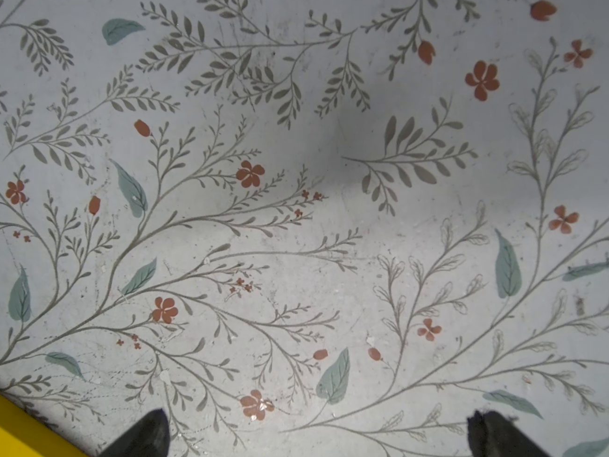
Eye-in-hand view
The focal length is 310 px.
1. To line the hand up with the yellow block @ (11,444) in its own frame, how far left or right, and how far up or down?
It's 7.3 in left and 3.5 in down in the gripper's frame.
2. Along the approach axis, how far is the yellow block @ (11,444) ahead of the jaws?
2.1 in more.
